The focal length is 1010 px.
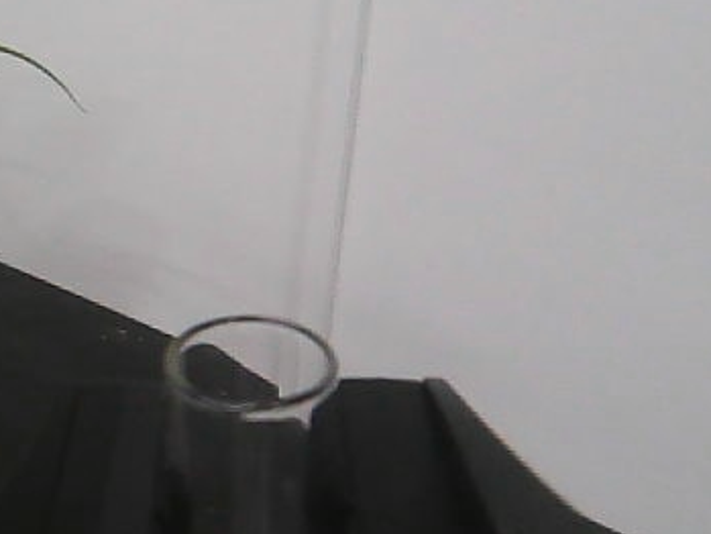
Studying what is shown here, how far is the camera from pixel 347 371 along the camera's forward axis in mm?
887

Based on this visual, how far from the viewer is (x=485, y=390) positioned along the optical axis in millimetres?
810

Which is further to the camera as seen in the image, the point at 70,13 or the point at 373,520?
the point at 70,13

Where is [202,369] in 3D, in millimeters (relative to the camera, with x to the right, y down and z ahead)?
(-16, 11, 107)

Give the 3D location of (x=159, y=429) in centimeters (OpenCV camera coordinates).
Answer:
(-2.0, 1.6, 10.1)

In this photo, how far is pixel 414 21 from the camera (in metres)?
0.740

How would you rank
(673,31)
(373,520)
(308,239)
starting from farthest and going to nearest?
1. (308,239)
2. (673,31)
3. (373,520)

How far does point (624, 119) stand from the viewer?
69.2 cm

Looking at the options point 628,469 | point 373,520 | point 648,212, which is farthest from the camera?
point 628,469

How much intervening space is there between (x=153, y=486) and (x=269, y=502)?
13 millimetres

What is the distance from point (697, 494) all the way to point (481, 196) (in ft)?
0.832

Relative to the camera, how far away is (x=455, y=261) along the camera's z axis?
30.93 inches

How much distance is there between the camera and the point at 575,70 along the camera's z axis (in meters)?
0.697

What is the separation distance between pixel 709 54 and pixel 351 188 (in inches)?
11.08

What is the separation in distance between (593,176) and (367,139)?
17.4 centimetres

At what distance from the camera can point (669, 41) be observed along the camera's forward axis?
0.664 metres

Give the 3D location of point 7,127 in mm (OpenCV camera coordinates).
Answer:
(-352, -140, 983)

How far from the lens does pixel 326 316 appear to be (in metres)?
0.860

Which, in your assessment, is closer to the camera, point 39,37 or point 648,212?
point 648,212

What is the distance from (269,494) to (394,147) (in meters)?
0.690

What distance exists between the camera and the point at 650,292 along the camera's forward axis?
72.1 cm

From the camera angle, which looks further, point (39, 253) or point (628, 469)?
point (39, 253)

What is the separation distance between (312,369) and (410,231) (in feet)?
2.262
